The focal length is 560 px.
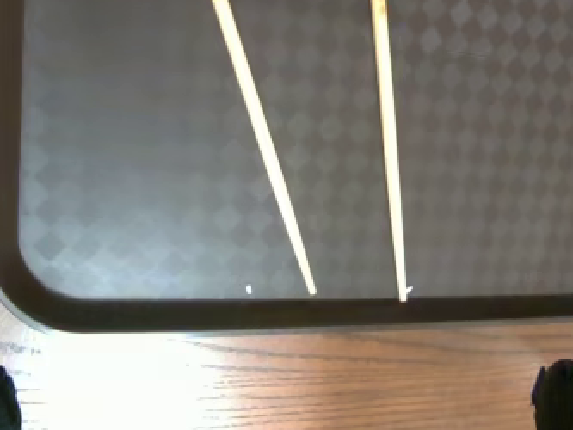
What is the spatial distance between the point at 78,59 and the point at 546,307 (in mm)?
331

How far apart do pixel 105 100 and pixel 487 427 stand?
33.8 cm

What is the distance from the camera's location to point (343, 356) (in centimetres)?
34.8

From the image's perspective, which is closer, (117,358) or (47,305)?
(47,305)

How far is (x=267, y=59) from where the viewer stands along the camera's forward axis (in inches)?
11.24

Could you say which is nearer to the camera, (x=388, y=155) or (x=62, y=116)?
(x=62, y=116)

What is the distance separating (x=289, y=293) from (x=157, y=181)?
10.1 cm

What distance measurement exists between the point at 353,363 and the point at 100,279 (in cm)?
16.3

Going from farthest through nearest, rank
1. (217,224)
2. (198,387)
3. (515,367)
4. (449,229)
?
(515,367)
(449,229)
(198,387)
(217,224)

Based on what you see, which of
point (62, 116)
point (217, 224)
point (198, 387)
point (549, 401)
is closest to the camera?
point (549, 401)

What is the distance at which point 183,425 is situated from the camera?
0.324m

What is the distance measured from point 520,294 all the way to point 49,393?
0.298 m

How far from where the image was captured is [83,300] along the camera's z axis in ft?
0.940

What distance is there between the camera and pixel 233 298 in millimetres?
313

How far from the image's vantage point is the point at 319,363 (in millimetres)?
343

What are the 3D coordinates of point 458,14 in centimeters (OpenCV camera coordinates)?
(9.8, -11.4, 31.5)

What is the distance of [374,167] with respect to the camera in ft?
1.054

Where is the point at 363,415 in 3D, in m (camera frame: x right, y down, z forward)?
(0.050, 0.129, 0.365)

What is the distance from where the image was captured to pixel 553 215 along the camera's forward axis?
0.373 m

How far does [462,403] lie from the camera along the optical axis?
0.390 m

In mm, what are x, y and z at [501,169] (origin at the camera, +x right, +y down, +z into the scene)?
(134, -29, 351)

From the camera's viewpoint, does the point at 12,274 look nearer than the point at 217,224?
Yes

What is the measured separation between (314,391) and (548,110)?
0.228m
